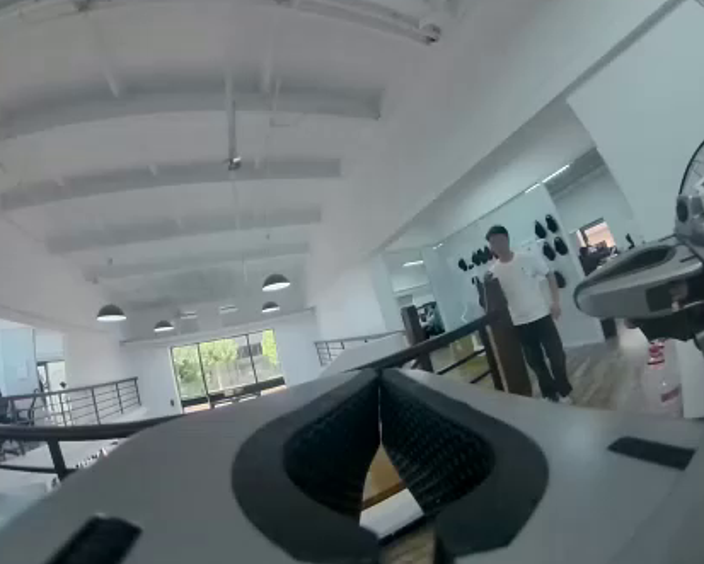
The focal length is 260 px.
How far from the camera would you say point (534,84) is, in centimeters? That's 108.9 centimeters.
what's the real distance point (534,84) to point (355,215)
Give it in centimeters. They're about 298.2 centimeters apart.
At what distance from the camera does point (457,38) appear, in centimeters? Roughly 142.4 centimeters.
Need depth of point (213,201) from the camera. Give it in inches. It's about 156.4 inches away.
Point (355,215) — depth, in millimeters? 3859 millimeters from the camera.
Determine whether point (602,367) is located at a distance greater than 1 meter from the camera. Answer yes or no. yes
